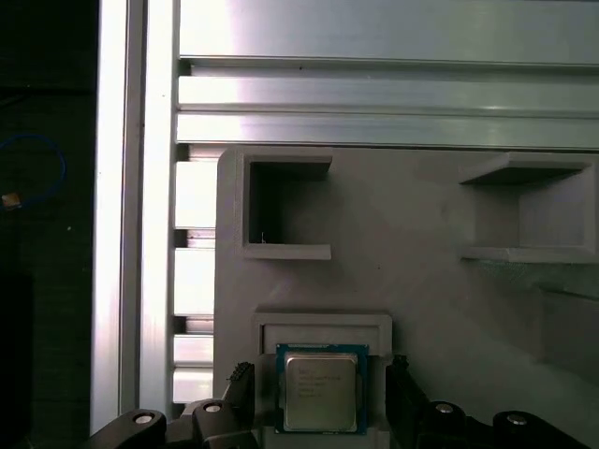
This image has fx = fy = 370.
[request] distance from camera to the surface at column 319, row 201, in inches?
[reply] 6.5 inches
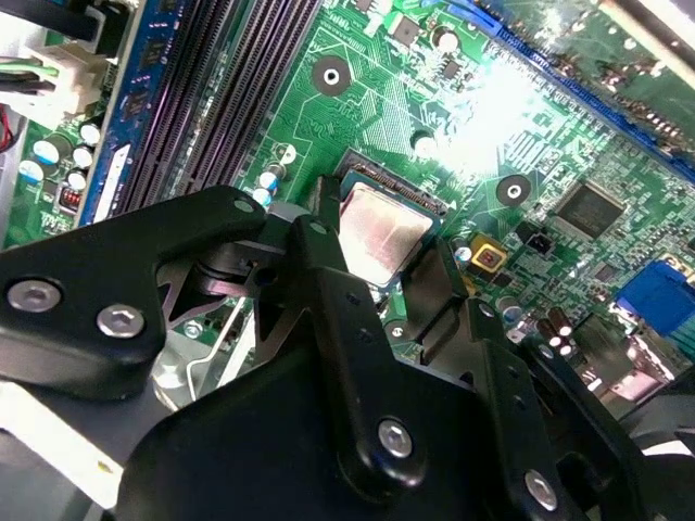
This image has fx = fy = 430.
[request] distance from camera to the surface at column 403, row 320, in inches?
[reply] 7.2 inches
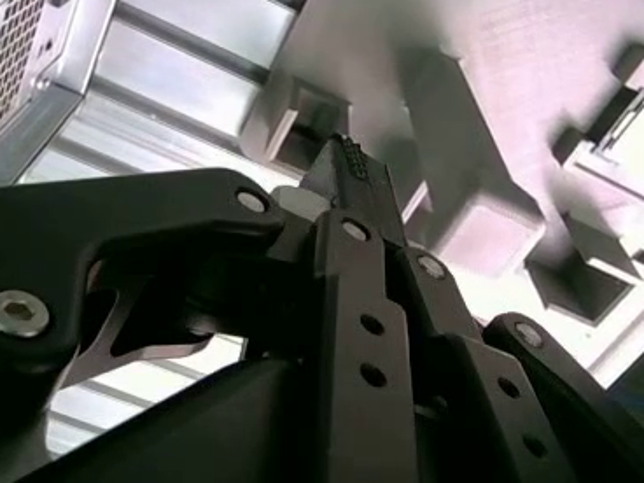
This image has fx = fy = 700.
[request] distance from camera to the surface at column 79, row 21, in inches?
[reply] 12.2 inches
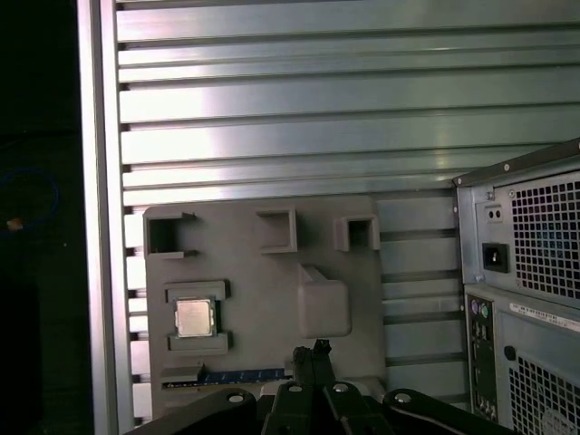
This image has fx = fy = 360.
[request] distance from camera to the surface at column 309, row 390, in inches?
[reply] 4.3 inches
